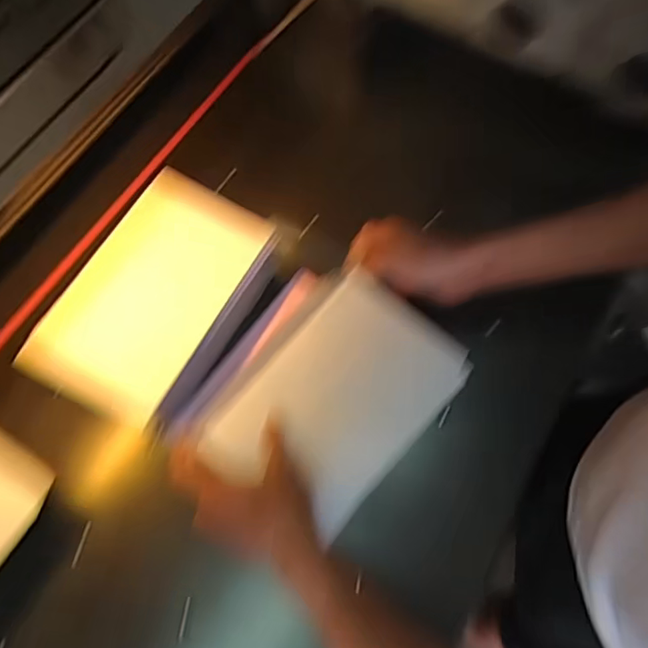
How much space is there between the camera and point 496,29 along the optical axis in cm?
54.9

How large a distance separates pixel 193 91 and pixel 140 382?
1.355ft

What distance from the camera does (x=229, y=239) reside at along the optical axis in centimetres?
56.3

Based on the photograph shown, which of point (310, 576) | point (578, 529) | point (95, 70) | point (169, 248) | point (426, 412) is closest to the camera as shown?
point (95, 70)

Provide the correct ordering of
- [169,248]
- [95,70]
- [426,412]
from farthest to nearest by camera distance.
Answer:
1. [169,248]
2. [426,412]
3. [95,70]

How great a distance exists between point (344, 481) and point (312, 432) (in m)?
0.050

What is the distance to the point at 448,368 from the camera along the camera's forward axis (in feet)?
1.616

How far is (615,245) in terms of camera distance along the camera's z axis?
1.395 ft

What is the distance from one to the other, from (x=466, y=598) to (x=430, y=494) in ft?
0.378

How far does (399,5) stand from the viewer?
0.578m

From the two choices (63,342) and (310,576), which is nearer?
(310,576)

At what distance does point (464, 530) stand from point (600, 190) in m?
0.483

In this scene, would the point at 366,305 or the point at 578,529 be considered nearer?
the point at 578,529

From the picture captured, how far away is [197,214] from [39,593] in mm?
441

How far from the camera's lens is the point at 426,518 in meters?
0.615

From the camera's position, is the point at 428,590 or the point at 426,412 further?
the point at 428,590

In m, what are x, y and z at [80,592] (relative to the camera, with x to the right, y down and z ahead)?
(-0.270, 0.298, 0.575)

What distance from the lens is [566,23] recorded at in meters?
0.494

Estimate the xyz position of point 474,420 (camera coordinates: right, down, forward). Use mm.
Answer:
(181, 116, 627)

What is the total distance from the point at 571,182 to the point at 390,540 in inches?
20.61

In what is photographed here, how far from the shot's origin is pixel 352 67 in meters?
0.648

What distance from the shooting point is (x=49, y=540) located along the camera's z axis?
582mm

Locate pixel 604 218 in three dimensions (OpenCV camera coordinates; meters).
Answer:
(0.226, -0.085, 0.420)
